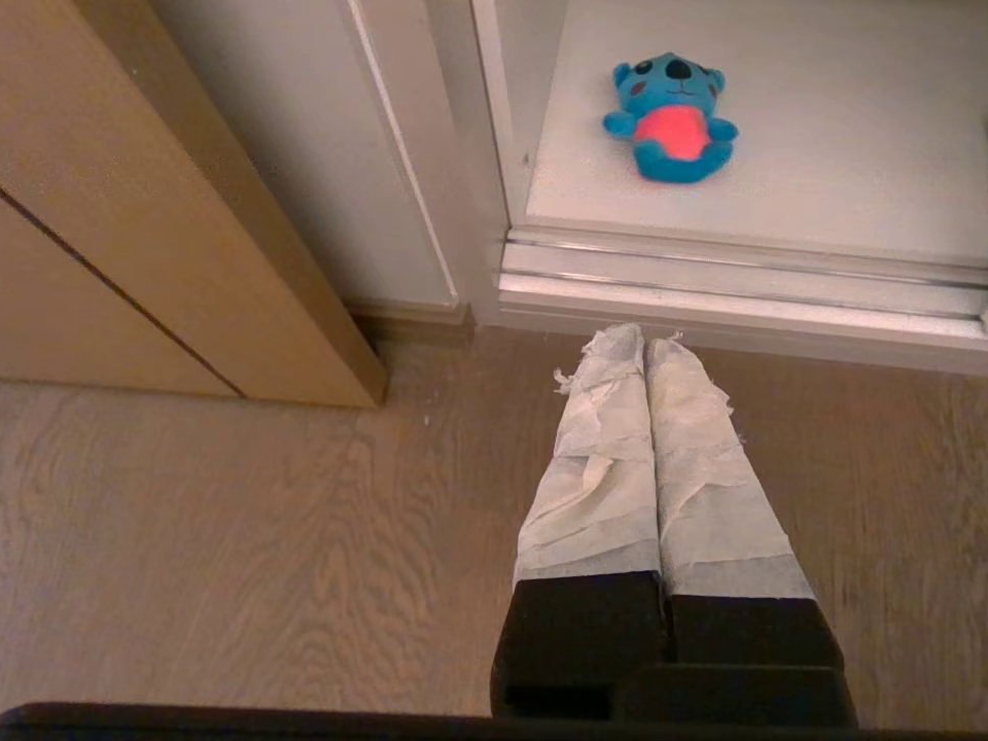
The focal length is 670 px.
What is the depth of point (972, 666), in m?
0.660
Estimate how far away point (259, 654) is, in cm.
67.5
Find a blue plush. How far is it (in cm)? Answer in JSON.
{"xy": [667, 85], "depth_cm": 76.7}
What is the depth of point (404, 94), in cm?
50.3
